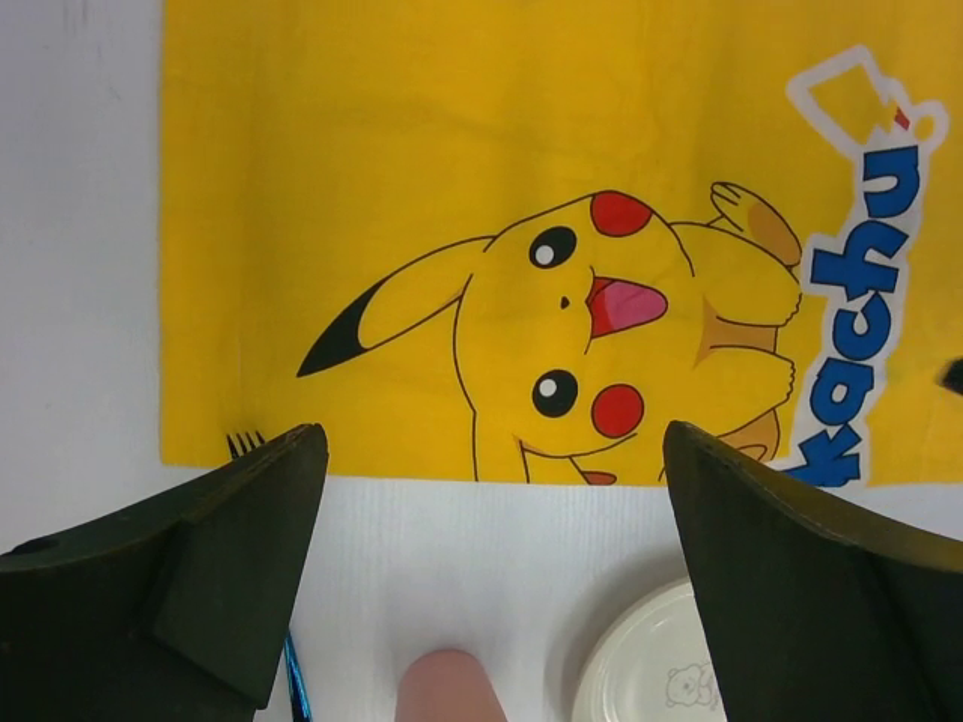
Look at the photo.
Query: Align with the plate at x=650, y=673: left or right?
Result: right
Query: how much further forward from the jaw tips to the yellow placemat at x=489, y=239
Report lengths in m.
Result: 0.187 metres
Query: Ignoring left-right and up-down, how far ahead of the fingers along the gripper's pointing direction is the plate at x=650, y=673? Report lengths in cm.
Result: 1.6 centimetres
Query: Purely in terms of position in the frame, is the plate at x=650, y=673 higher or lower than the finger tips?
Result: lower
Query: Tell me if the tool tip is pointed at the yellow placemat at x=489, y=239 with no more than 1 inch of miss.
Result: no
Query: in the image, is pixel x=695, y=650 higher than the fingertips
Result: no
